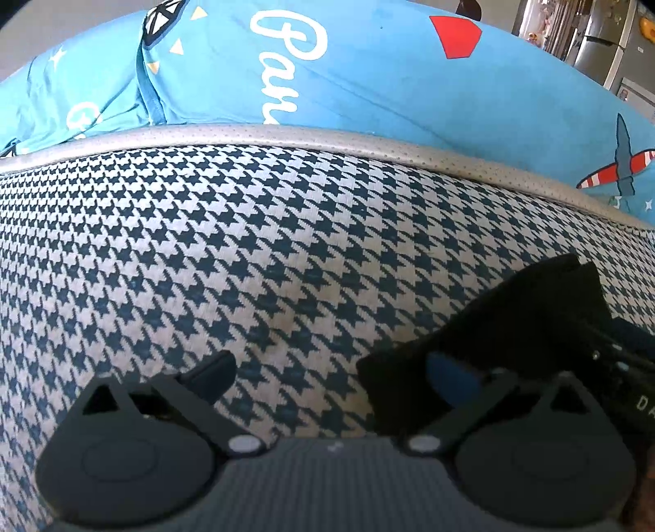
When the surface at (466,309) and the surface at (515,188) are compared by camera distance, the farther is the surface at (515,188).
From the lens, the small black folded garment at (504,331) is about 15 cm away.
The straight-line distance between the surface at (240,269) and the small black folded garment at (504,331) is 16 cm.
